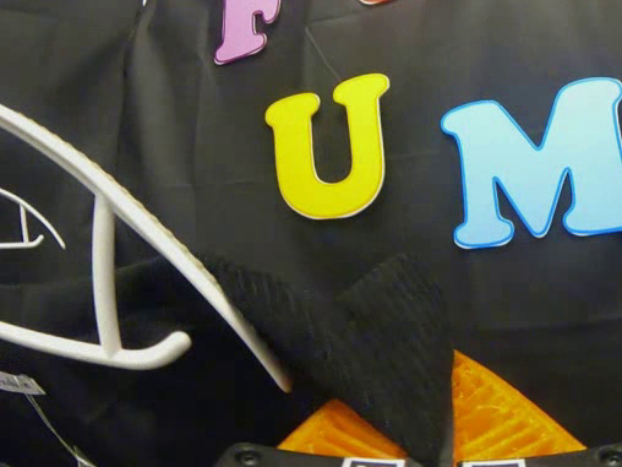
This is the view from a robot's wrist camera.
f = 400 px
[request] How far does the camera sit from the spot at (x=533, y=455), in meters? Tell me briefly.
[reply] Along the camera's viewing axis, the spot at (x=533, y=455) is 0.072 meters out.
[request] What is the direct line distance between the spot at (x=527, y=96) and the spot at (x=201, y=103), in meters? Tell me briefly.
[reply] Straight-line distance, the spot at (x=527, y=96) to the spot at (x=201, y=103): 0.742 meters.
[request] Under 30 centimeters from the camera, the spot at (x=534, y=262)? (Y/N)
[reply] N
